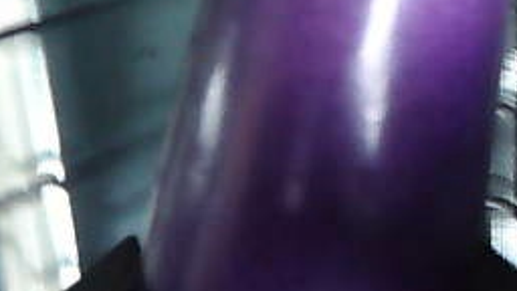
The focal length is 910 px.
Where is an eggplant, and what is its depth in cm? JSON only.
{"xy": [354, 170], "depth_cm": 8.9}
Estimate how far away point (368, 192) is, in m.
0.09
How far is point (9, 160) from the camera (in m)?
0.20
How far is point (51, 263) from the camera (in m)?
0.22
